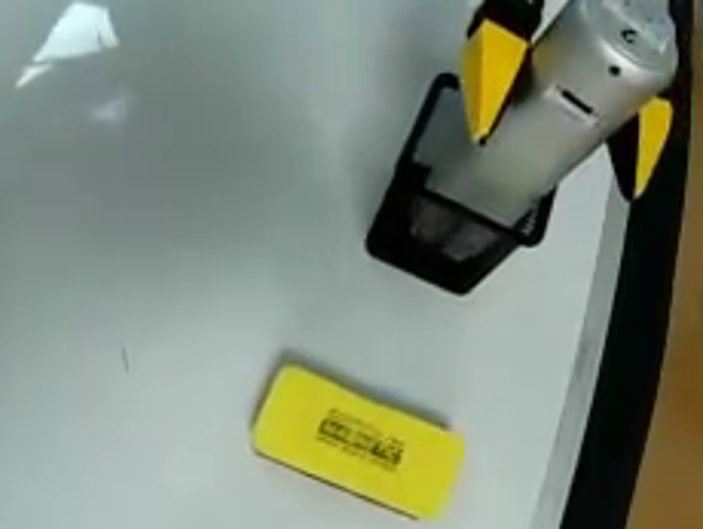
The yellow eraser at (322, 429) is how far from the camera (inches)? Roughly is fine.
Approx. 13 inches.
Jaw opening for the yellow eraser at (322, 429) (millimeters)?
Approx. 48 millimeters.
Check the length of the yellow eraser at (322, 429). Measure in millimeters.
Approx. 108 millimeters.
